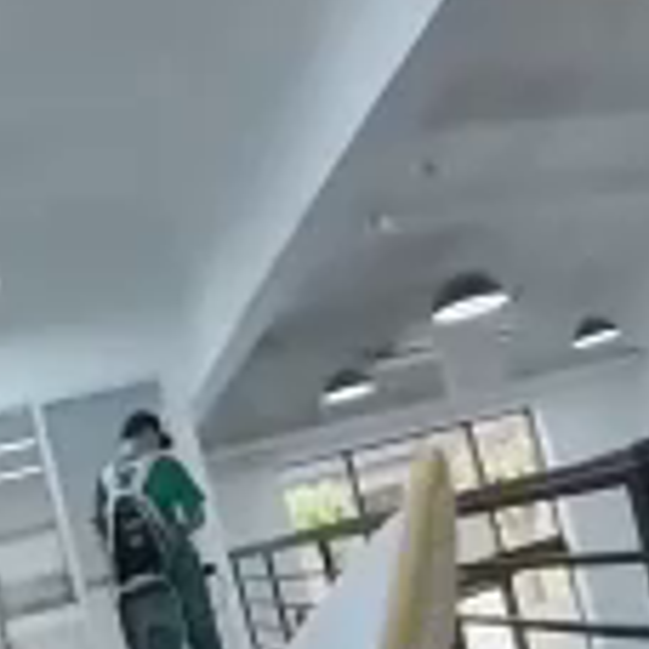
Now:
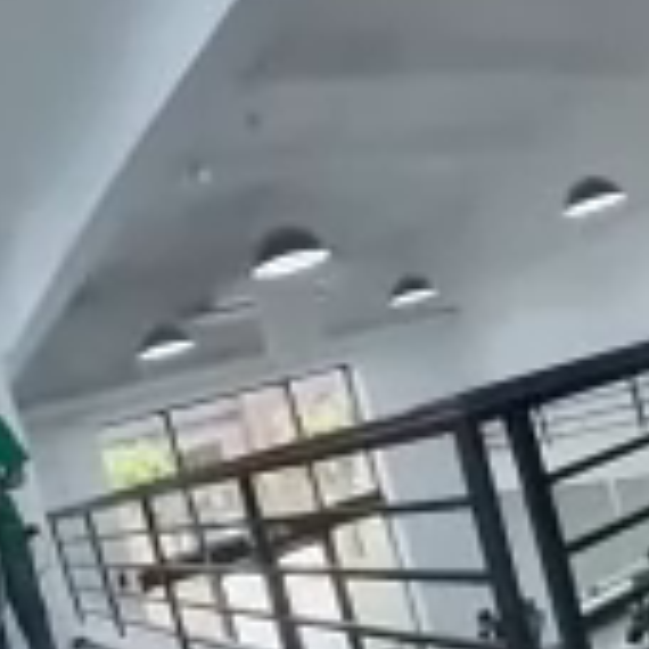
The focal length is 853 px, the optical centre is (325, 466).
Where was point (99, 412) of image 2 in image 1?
[284, 454]
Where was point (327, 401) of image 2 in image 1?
[510, 445]
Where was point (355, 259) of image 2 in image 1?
[538, 301]
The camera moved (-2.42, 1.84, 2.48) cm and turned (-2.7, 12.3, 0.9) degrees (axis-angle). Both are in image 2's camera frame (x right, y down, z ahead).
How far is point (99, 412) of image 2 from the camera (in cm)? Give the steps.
Match in image 1: (284, 454)
Lens distortion: small
With the camera's turn undone = (284, 454) rotated by (2.7, -12.3, -0.9) degrees = (95, 415)
Shift in x = 95 − 99 = -4 px, too small to triangulate
Depth by eye ≈ 562.8 cm
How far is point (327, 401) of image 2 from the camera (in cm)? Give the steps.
Match in image 1: (510, 445)
Lens distortion: small
With the camera's turn undone = (510, 445) rotated by (2.7, -12.3, -0.9) degrees = (324, 404)
Shift in x = 324 − 327 = -3 px, too small to triangulate
Depth by eye ≈ 594.3 cm
